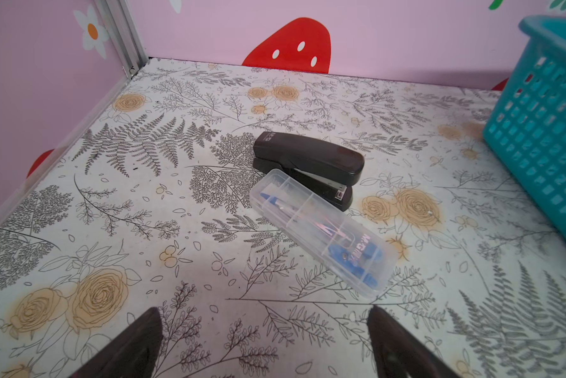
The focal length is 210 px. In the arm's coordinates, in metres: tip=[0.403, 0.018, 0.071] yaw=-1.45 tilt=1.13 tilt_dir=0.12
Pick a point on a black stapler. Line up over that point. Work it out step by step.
Black stapler: at (307, 158)
Going straight down, the gripper lands at: (264, 339)
Error right in the image ~ 0.038 m
Error up in the image ~ 0.120 m
Image right, in the arm's axes = (cos(yaw), sin(yaw)) = (cos(-1.45), sin(-1.45)) = (0.121, -0.993)
Image up, in the arm's axes = (-sin(yaw), cos(yaw)) = (0.993, 0.121)
Move = error right * image right + error up * image up = 0.038 * (0.121, -0.993) + 0.120 * (0.993, 0.121) = (0.124, -0.023) m
New position = tip + move = (0.403, 0.018) + (0.124, -0.023) = (0.527, -0.005) m
Length of the move = sqrt(0.124**2 + (-0.023)**2) = 0.126 m
Already lined up (within 0.02 m)? 0.126 >= 0.02, so no
